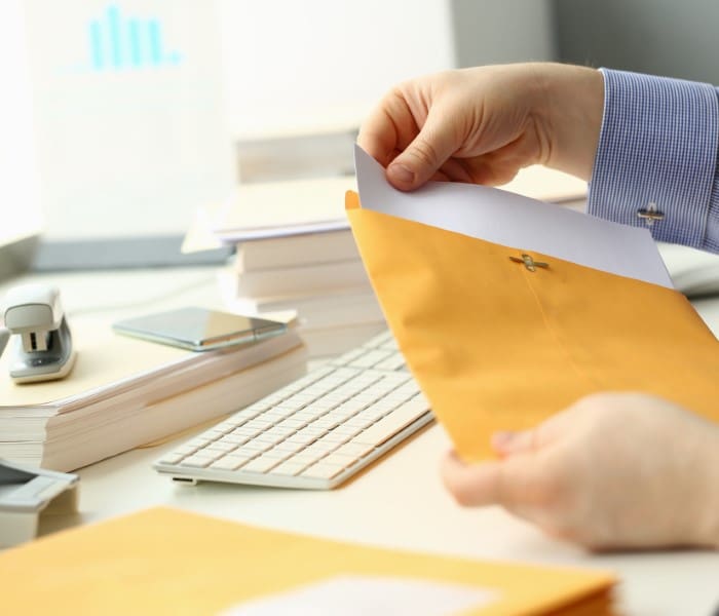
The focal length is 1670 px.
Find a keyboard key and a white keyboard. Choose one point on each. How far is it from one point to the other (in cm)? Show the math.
Keyboard key: at (390, 424), depth ≈ 111.1 cm
White keyboard: at (310, 426), depth ≈ 111.2 cm
Gap across the image ≈ 5.3 cm
Depth gap = 111.2 − 111.1 = 0.1 cm
Distance = √(gap across the image² + depth gap²) = √(5.3² + 0.1²) = 5.3 cm
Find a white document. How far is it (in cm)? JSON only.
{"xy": [515, 223], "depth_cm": 114.0}
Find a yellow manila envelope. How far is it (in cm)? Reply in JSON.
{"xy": [524, 307], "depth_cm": 106.0}
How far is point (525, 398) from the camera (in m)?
0.973
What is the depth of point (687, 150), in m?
1.330
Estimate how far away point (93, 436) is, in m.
1.128
